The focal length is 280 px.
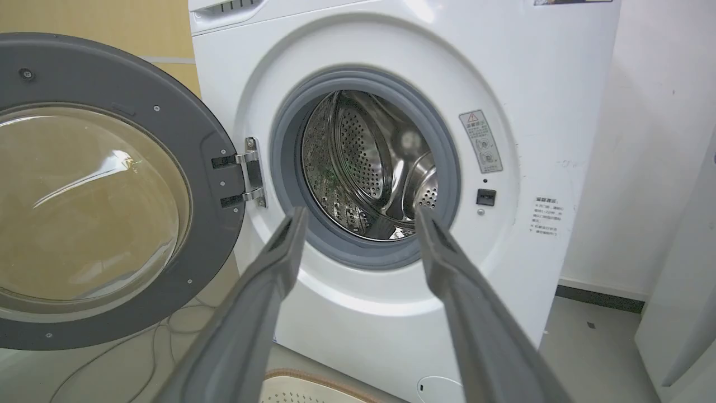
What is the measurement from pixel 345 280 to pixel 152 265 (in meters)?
0.321

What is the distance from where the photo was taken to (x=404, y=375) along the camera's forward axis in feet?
1.710

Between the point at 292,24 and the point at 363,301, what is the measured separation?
0.471m

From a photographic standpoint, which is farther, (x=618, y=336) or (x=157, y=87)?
(x=618, y=336)

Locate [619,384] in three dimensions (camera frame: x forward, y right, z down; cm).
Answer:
(56.4, 57.3, 40.5)

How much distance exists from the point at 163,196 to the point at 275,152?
0.186 m

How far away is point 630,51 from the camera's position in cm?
58.1

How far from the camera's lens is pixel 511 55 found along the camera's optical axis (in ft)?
0.933

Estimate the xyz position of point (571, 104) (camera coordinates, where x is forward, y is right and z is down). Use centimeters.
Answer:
(27.3, 21.8, -9.6)

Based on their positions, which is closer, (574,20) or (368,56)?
(574,20)

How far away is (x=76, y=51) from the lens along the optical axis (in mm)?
333

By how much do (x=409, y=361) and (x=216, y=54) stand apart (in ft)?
2.120

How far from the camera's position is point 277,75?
44.1 centimetres

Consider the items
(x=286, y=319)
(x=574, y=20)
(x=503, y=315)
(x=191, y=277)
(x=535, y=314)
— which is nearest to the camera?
(x=503, y=315)

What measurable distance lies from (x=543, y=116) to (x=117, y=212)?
566 mm

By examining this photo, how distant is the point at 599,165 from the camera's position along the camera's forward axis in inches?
26.66

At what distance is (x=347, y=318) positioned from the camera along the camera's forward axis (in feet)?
1.758

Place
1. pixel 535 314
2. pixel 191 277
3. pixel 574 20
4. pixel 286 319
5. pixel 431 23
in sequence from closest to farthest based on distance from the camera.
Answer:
pixel 574 20, pixel 431 23, pixel 535 314, pixel 191 277, pixel 286 319

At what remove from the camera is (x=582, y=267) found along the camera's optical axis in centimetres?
77.3

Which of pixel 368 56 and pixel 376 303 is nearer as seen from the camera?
pixel 368 56

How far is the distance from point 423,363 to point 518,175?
0.370 meters

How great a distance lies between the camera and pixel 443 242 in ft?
0.302

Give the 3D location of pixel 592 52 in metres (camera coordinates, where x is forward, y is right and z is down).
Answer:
(0.252, 0.225, -0.140)
